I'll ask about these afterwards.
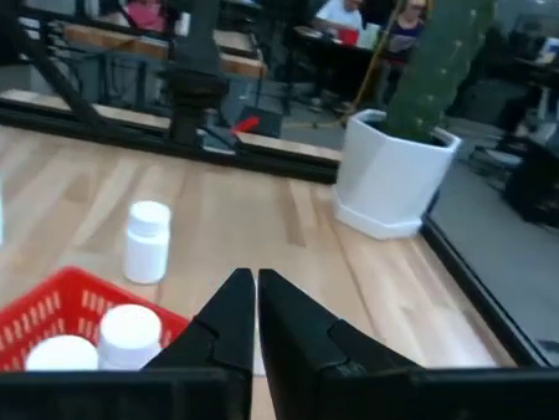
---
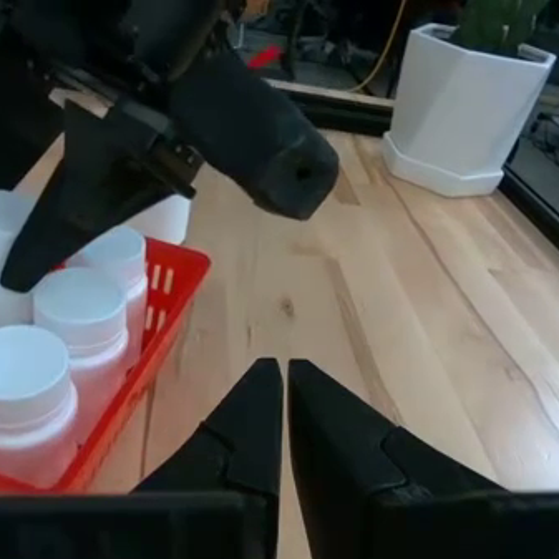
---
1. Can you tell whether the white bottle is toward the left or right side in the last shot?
Left
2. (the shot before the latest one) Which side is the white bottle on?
Left
